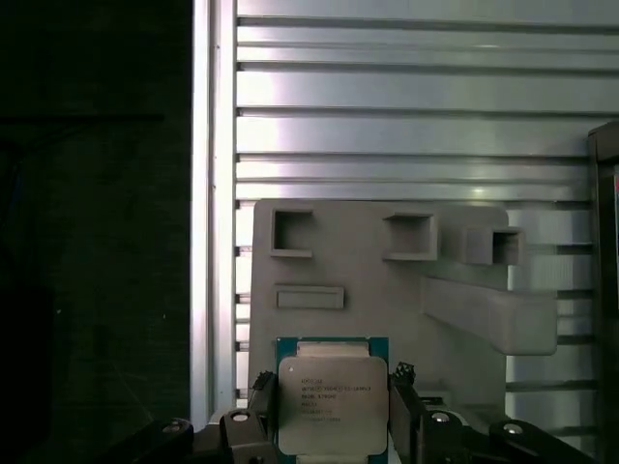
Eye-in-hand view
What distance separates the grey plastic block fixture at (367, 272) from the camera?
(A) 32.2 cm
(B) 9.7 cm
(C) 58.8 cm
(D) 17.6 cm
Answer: (A) 32.2 cm
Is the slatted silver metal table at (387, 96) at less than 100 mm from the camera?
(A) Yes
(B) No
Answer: (B) No
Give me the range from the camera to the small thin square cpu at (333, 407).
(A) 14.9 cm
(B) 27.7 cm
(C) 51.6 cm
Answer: (A) 14.9 cm
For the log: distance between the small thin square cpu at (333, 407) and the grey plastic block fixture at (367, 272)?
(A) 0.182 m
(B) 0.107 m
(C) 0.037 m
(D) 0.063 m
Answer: (A) 0.182 m
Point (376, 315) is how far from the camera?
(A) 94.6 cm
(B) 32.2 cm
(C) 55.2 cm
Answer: (B) 32.2 cm
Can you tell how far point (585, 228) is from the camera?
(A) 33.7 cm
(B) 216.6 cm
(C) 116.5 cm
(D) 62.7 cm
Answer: (A) 33.7 cm
